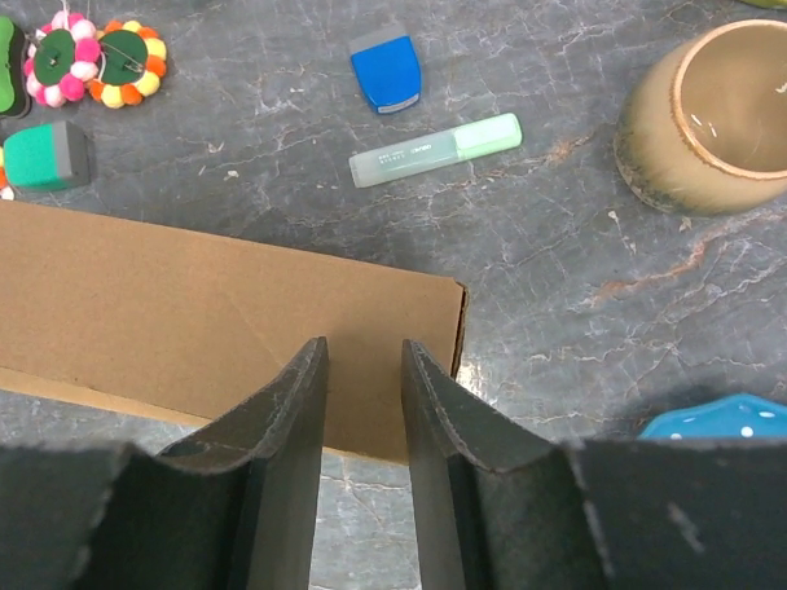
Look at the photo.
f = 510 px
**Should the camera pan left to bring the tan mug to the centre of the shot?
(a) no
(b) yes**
(a) no

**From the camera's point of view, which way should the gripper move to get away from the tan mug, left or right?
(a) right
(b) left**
(b) left

